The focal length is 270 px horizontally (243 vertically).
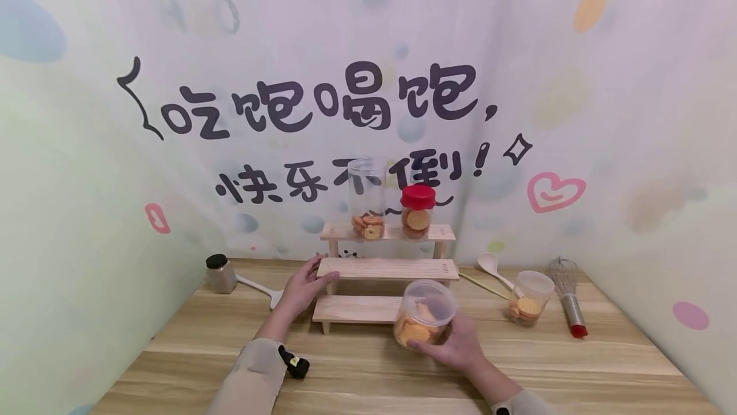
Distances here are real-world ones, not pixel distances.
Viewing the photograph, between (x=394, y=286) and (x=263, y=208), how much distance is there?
38.9cm

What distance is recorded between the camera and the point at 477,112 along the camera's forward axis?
21.14 inches

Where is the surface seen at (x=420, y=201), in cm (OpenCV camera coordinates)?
(10.0, -1.3, 54.0)

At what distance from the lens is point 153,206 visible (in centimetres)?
56.1

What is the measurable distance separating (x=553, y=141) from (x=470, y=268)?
1.314 ft

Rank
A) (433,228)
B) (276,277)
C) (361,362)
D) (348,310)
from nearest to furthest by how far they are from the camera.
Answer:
1. (361,362)
2. (348,310)
3. (433,228)
4. (276,277)

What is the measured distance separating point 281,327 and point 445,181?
46.6 centimetres

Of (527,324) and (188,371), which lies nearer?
(188,371)

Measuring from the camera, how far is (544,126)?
58.3 centimetres

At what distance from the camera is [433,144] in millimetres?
572

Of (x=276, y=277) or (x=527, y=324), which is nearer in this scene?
(x=527, y=324)

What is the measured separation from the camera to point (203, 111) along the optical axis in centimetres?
54.6

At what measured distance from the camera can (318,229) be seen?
0.726 meters

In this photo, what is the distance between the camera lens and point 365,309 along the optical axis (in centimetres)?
54.7

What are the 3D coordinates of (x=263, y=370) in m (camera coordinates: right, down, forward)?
(-0.163, 0.275, 0.420)

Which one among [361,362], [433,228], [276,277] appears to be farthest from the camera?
[276,277]

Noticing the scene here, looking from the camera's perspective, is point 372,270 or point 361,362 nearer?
point 361,362

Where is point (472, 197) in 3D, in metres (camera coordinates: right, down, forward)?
(0.248, -0.026, 0.665)

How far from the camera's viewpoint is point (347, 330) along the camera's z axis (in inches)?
22.51

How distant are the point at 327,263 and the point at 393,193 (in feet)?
0.752

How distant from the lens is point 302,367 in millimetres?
486

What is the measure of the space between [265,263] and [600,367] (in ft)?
2.474

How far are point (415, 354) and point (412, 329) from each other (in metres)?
0.072
